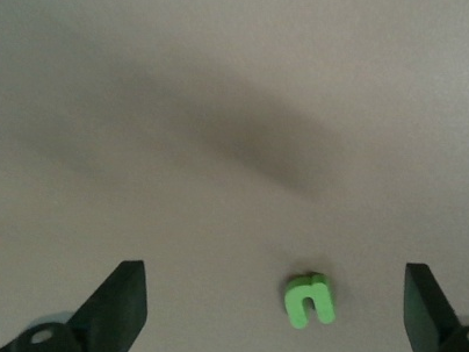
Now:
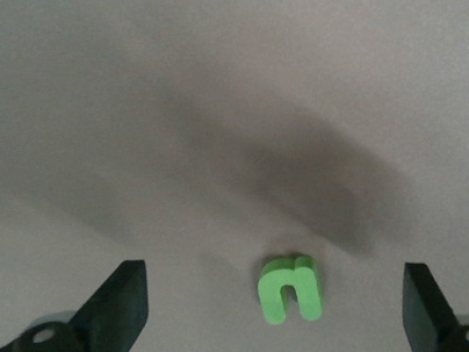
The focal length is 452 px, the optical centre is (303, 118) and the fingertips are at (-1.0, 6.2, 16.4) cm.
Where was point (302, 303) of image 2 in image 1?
[319, 310]
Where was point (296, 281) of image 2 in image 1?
[314, 294]
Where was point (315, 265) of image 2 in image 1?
[326, 280]
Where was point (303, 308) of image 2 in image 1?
[320, 314]
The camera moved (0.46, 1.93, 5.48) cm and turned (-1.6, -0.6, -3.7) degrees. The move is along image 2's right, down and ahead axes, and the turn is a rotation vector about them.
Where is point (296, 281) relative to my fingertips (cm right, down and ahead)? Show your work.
Same point in image 1: (314, 294)
Lens distortion: small, but the parallax is too slight for a reliable depth
Depth ≈ 17.0 cm
Right of the camera = (x - centre x) * depth / focal length = (296 - 303) * 17.0 / 452 = -0.3 cm
Down from the camera = (y - centre y) * depth / focal length = (281 - 118) * 17.0 / 452 = 6.1 cm
Offset = (right, down, depth) - fingertips = (-0.3, 6.1, 17.0) - (-1.0, 6.2, 16.4) = (0.7, -0.1, 0.6) cm
Would the fingertips close on that exact spot? maybe
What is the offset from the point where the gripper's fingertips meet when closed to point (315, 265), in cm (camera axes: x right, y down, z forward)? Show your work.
Same point in image 1: (326, 280)
Lens distortion: small
With the camera's turn undone = (326, 280) rotated by (1.6, 0.6, 3.7) degrees = (320, 267)
Parallax in x = 320 - 315 = 5 px, too small to triangulate
Depth ≈ 17.4 cm
Right of the camera = (x - centre x) * depth / focal length = (315 - 303) * 17.4 / 452 = 0.5 cm
Down from the camera = (y - centre y) * depth / focal length = (265 - 118) * 17.4 / 452 = 5.7 cm
Offset = (right, down, depth) - fingertips = (0.5, 5.7, 17.4) - (-1.0, 6.2, 16.4) = (1.5, -0.5, 1.0) cm
Would the fingertips close on that exact spot? maybe
